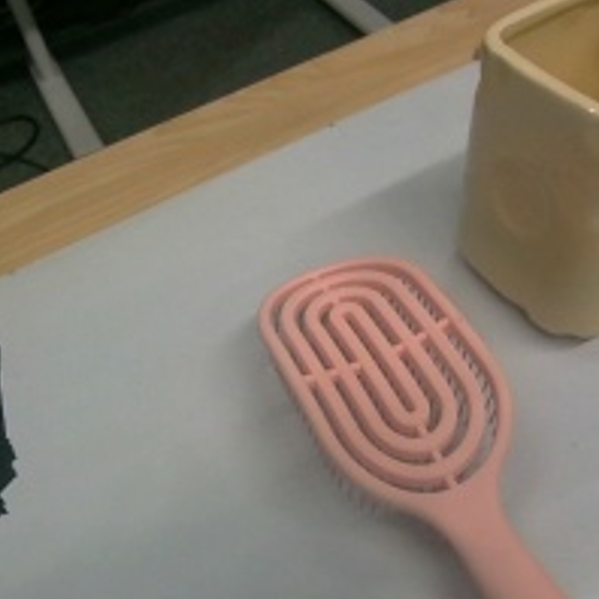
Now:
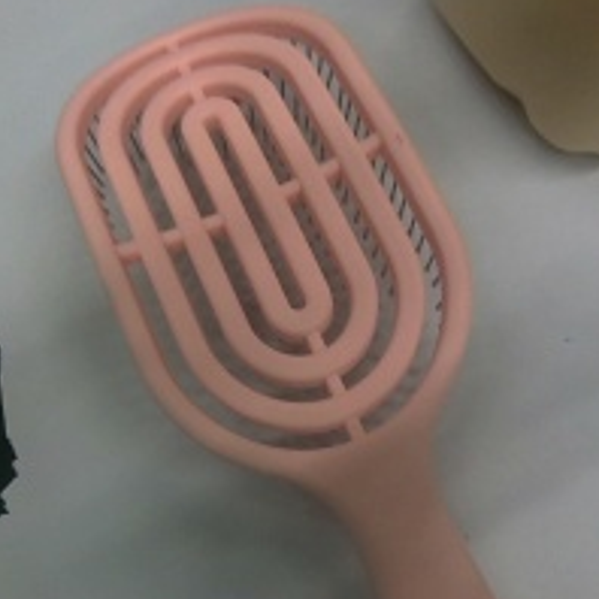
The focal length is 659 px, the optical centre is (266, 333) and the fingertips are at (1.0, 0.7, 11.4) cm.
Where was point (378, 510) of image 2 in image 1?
[472, 530]
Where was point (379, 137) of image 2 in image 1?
[448, 319]
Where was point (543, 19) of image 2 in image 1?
[531, 259]
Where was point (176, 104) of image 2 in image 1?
[324, 306]
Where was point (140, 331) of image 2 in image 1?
[323, 423]
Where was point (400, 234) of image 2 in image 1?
[467, 368]
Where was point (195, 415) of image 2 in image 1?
[356, 469]
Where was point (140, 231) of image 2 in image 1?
[315, 369]
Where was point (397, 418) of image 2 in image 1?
[476, 475]
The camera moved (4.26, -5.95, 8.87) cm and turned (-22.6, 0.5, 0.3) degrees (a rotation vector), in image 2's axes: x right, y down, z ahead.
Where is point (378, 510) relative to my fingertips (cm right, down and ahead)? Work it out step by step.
Same point in image 1: (472, 530)
Lens distortion: small
With the camera's turn undone = (472, 530) rotated by (22.6, -0.5, -0.3) degrees = (459, 263)
Parallax in y = 263 - 510 = -247 px
Pixels from centre = 263 - 333 = -70 px
Depth = (focal length · move down - pixels from centre · move ahead) / parallax = (659 · (-5.95) - (-70) · 8.87) / (-247) = (-3921.05 - (-620.9)) / (-247) = -3300.15 / (-247) = 13.4 cm
Right of the camera = (x - centre x) · depth / focal length = (378 - 266) · 13.4 / 659 = 2.3 cm
Down from the camera = (y - centre y) · depth / focal length = (510 - 333) · 13.4 / 659 = 3.6 cm
From the fingertips = (right, down, depth) - fingertips = (2.3, 3.6, 13.4) - (1.0, 0.7, 11.4) = (1.3, 2.9, 2.0) cm
Would closing now pinch that exact spot? no
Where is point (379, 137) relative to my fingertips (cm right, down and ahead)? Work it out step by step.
Same point in image 1: (448, 319)
Lens distortion: small
With the camera's turn undone = (448, 319) rotated by (22.6, -0.5, -0.3) degrees = (458, 41)
Parallax in y = 41 - 137 = -96 px
Pixels from centre = 41 - 333 = -292 px
Depth = (focal length · move down - pixels from centre · move ahead) / parallax = (659 · (-5.95) - (-292) · 8.87) / (-96) = (-3921.05 - (-2590.04)) / (-96) = -1331.01 / (-96) = 13.9 cm
Right of the camera = (x - centre x) · depth / focal length = (379 - 266) · 13.9 / 659 = 2.4 cm
Down from the camera = (y - centre y) · depth / focal length = (137 - 333) · 13.9 / 659 = -4.1 cm
From the fingertips = (right, down, depth) - fingertips = (2.4, -4.1, 13.9) - (1.0, 0.7, 11.4) = (1.4, -4.8, 2.5) cm
Would closing now pinch that exact spot? no
